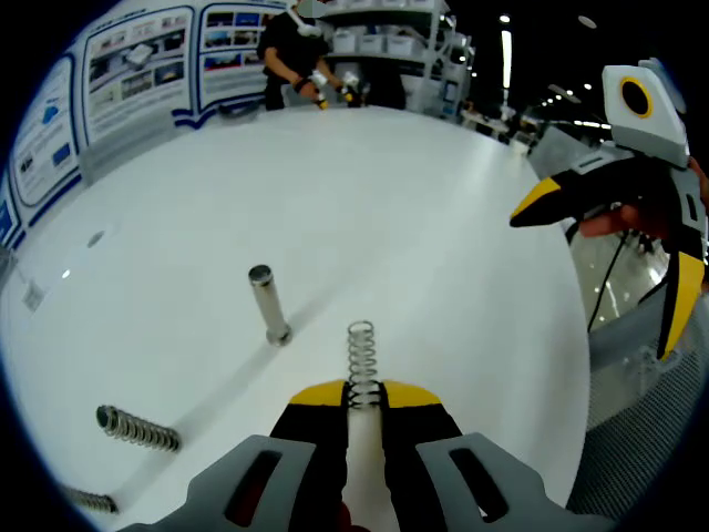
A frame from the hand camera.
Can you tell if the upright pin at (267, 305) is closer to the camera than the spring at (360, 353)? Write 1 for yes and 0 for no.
1
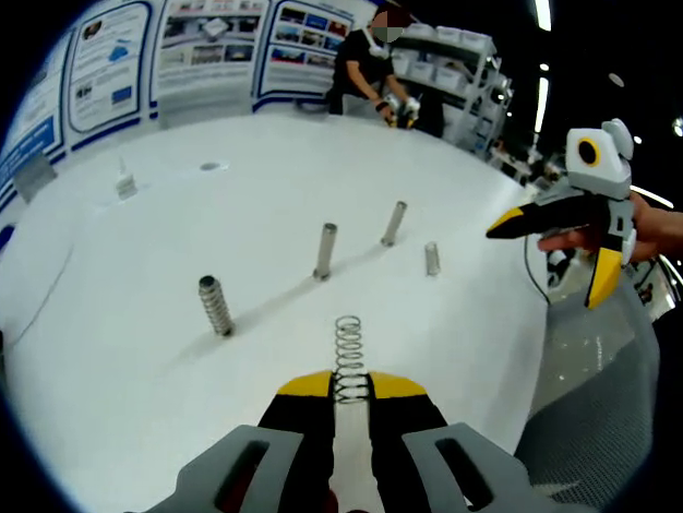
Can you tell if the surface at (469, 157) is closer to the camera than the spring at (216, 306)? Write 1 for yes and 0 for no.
0
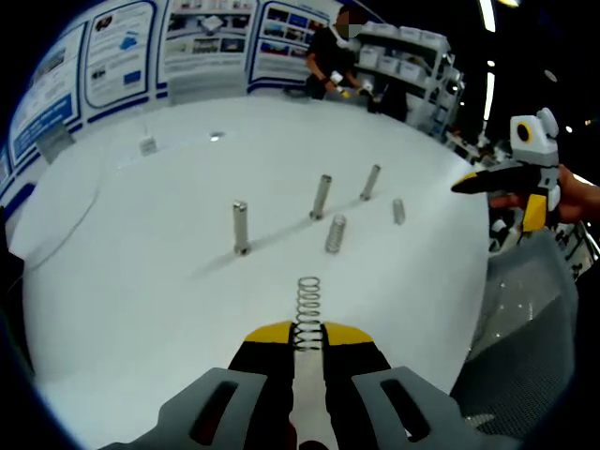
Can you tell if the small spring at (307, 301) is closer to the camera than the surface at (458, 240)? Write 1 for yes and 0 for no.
1
